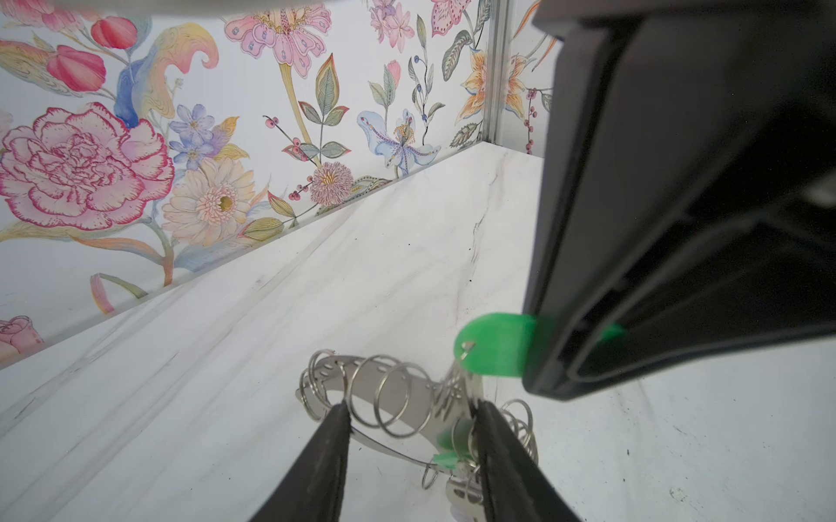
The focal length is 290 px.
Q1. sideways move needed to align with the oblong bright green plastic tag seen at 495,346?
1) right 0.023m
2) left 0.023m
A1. 1

